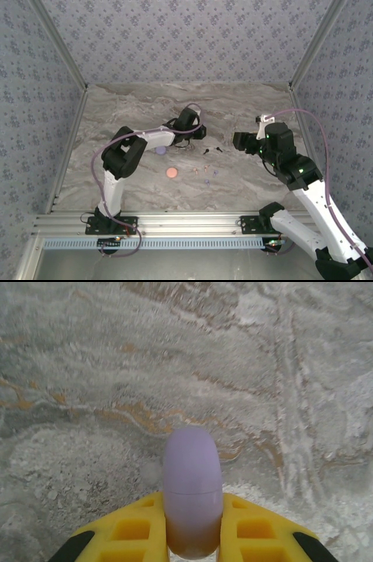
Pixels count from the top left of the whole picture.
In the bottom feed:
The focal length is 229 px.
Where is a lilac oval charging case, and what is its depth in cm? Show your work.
Position in the image: (192, 486)
Edges: (163, 492), (222, 492)
Size in pixels = 222 - 163 = 59 px
Real size ≈ 1.9 cm
Distance from the camera = focal length * real size / size in pixels = 229 * 1.9 / 59 = 7.4 cm
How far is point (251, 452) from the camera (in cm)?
16.5
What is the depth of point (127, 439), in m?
0.128
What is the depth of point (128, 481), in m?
0.124
